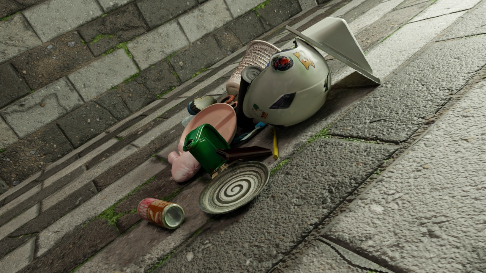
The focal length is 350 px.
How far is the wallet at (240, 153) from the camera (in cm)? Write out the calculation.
Opposite edges: (219, 155), (271, 150)
Real size ≈ 13.8 cm
Apparent size = √((271 - 219)² + (155 - 150)²) = 52 px
Depth = focal length · real size / apparent size = 350 · 13.8 / 52 = 92.9 cm
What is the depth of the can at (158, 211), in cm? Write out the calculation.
Opposite edges: (137, 206), (184, 219)
Real size ≈ 11.5 cm
Apparent size = √((184 - 137)² + (219 - 206)²) = 49 px
Depth = focal length · real size / apparent size = 350 · 11.5 / 49 = 82.1 cm
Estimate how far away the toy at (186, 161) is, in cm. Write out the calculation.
Opposite edges: (170, 152), (192, 177)
Real size ≈ 10.0 cm
Apparent size = √((192 - 170)² + (177 - 152)²) = 33 px
Depth = focal length · real size / apparent size = 350 · 10.0 / 33 = 106.1 cm
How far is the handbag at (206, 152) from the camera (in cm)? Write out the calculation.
Opposite edges: (191, 131), (224, 163)
Real size ≈ 12.7 cm
Apparent size = √((224 - 191)² + (163 - 131)²) = 46 px
Depth = focal length · real size / apparent size = 350 · 12.7 / 46 = 96.6 cm
